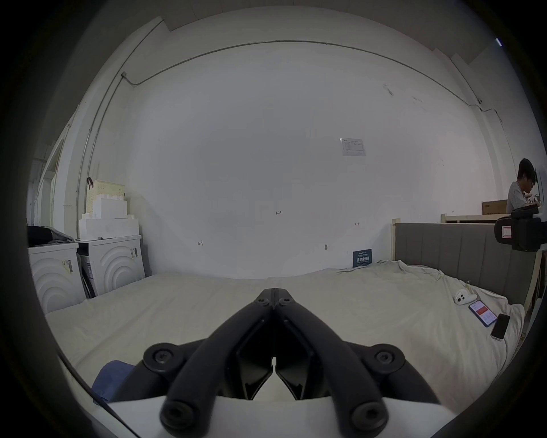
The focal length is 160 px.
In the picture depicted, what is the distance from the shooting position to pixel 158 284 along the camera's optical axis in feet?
2.84

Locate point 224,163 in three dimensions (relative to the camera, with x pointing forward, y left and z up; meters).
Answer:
(1.202, 0.399, 0.448)

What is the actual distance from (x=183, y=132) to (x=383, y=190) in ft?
6.12

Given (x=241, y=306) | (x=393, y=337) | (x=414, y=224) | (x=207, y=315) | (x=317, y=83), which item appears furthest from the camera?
(x=317, y=83)

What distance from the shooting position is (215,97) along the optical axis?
1.21m

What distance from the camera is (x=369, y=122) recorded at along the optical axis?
3.770ft

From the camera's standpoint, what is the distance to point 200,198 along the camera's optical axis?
3.967 feet

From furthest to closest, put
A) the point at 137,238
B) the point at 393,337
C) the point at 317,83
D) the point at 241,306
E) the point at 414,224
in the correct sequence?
the point at 317,83, the point at 137,238, the point at 414,224, the point at 241,306, the point at 393,337

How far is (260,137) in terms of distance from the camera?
3.907 feet

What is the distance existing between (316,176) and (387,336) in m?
1.09

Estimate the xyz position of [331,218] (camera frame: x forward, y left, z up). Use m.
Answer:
(1.166, -0.431, 0.010)

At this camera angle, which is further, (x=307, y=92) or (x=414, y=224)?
(x=307, y=92)

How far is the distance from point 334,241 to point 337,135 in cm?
86.6

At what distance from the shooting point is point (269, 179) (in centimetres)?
118.7

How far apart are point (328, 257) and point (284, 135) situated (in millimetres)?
1013

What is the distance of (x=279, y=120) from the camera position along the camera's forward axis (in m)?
1.19

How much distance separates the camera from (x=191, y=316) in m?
0.56

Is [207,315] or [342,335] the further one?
[207,315]

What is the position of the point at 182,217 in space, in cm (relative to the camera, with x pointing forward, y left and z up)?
(121.6, 76.7, 2.0)

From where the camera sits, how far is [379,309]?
19.39 inches

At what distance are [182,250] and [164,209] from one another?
402 millimetres

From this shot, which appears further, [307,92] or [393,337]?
[307,92]

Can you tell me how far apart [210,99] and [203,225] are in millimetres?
1222
